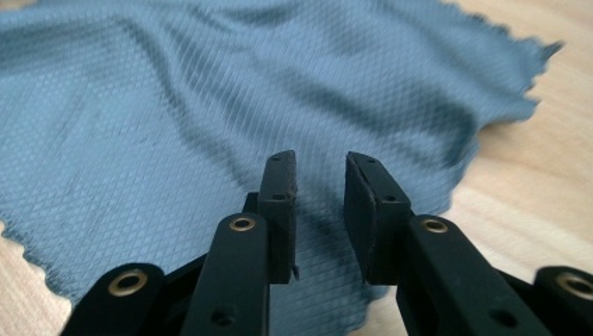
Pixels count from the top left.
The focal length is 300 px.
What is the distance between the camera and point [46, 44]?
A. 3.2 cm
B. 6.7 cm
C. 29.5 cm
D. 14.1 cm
D
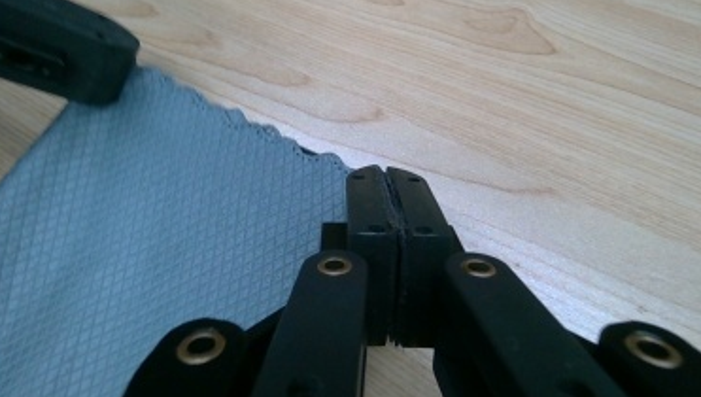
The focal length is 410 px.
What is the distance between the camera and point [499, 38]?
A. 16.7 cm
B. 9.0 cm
A
